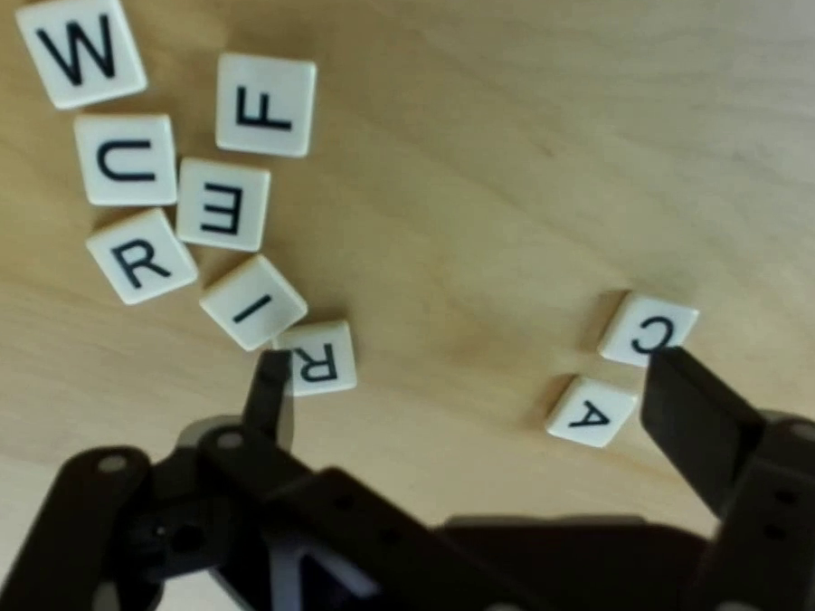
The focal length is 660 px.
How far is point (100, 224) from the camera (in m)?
0.146
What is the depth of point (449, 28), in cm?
13.0
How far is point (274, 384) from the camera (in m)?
0.137
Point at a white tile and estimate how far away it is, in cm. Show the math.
Pixel: (76, 30)
Endpoints: (36, 64), (130, 32)
Size in pixels = sqrt((130 - 36)^2 + (64 - 32)^2) = 99 px
Actual size: about 1.9 cm
Distance from the camera = focal length * actual size / size in pixels = 660 * 1.9 / 99 = 12.7 cm
